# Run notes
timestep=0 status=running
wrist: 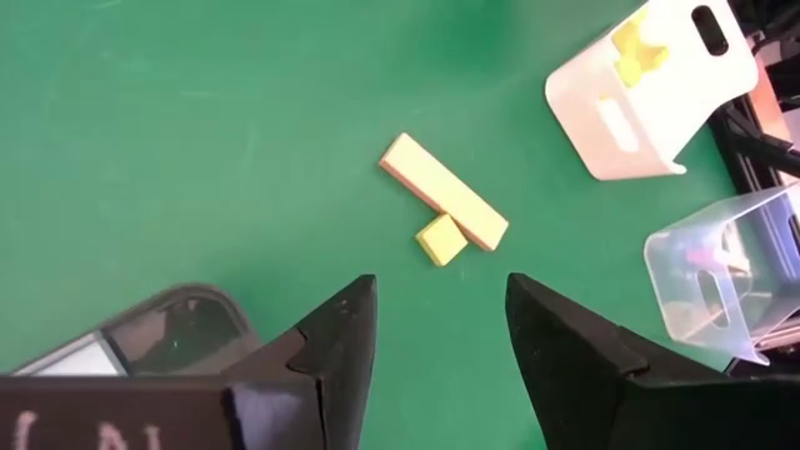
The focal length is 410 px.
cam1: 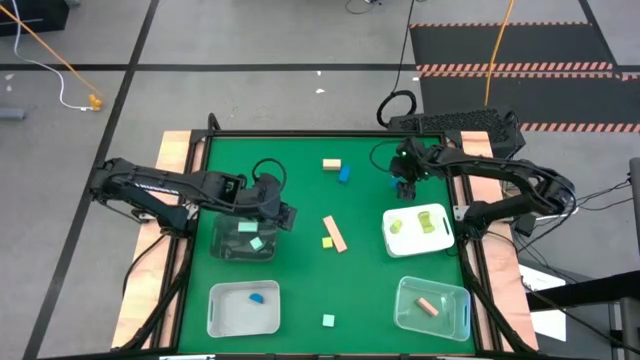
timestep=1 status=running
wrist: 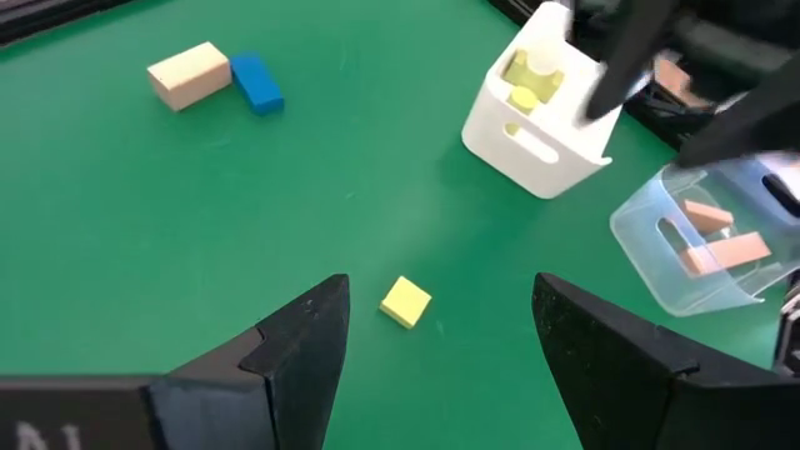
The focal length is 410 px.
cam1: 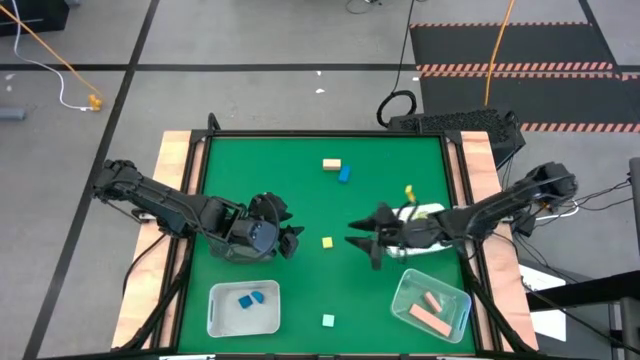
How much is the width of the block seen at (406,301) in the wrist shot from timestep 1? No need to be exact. 3 cm.
